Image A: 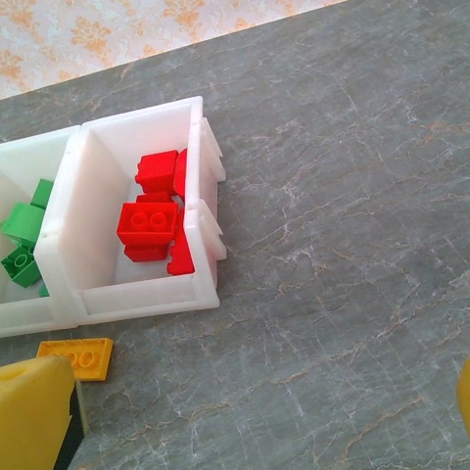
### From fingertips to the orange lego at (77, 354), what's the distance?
0.272 metres.

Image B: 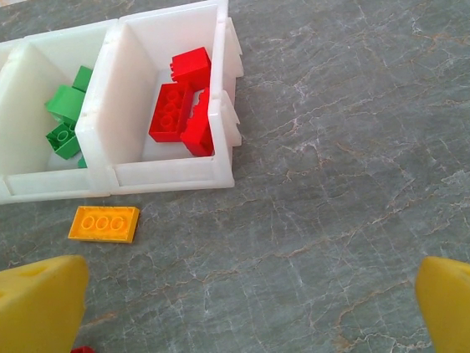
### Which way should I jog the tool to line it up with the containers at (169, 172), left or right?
Left.

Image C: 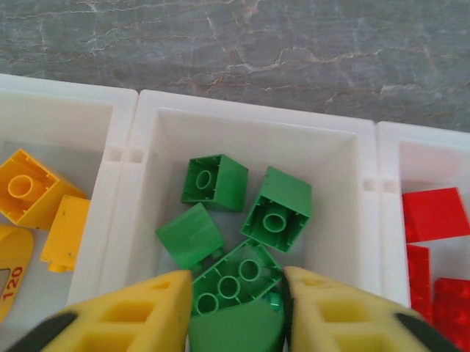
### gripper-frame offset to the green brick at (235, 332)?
Right: 0.000 metres / down: 0.011 metres / back: 0.010 metres.

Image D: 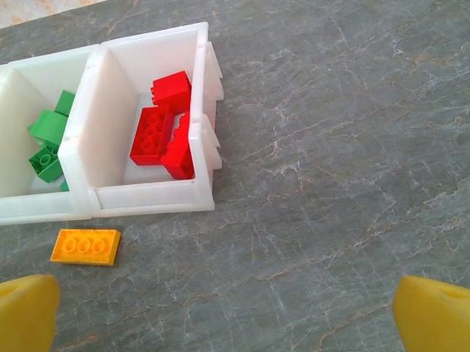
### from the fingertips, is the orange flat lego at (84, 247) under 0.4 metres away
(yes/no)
Yes.

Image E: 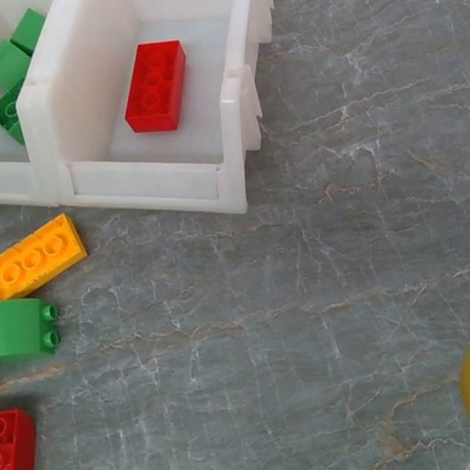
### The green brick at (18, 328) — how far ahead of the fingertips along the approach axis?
0.140 metres.

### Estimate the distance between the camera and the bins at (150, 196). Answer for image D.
0.287 metres.

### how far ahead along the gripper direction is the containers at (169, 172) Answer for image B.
0.174 metres.

